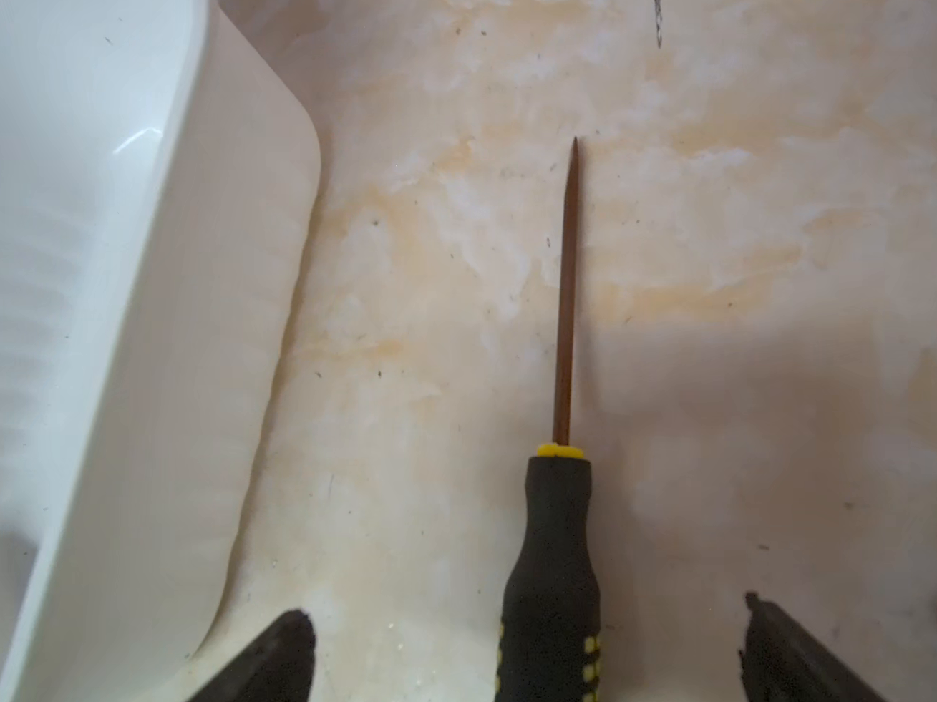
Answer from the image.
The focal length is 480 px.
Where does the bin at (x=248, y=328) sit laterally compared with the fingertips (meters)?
About 0.091 m left, I think.
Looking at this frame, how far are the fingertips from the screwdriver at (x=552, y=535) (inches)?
Around 1.3 in to the screwdriver at (x=552, y=535).
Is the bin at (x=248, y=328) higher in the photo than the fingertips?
Yes.
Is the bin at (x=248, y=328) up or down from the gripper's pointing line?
The gripper should go up.
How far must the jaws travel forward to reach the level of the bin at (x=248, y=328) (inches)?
I'd say 3.5 in.
